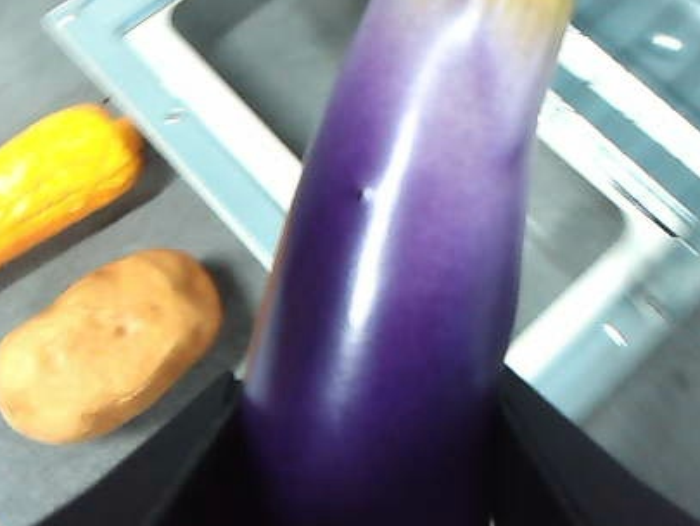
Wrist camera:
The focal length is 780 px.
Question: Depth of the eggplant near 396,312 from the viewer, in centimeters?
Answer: Approximately 8.6 cm

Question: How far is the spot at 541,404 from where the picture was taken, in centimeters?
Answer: Approximately 10.7 cm

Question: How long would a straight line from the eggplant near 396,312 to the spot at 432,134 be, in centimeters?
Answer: Approximately 2.0 cm

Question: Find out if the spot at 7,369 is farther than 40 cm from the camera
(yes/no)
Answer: No

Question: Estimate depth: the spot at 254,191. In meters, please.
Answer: Approximately 0.341 m

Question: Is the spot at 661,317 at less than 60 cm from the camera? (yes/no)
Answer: Yes

